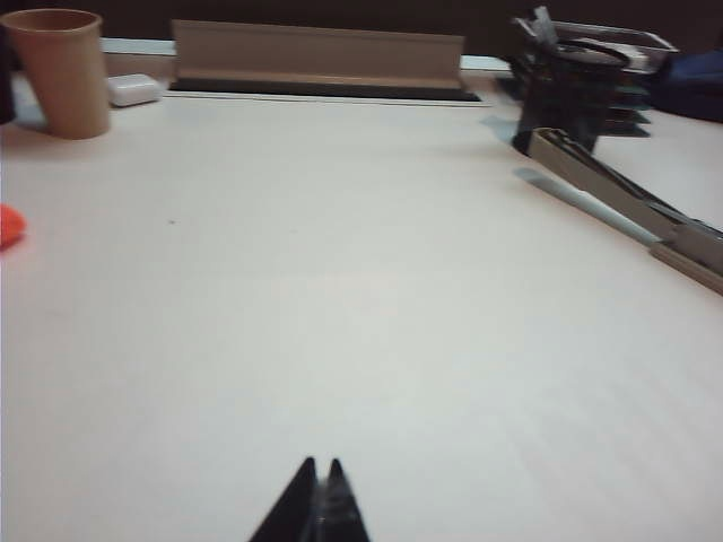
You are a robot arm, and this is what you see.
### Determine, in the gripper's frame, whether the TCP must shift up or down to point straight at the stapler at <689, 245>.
Down.

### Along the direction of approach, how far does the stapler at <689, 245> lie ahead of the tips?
27.6 cm.

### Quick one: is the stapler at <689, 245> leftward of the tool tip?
No.

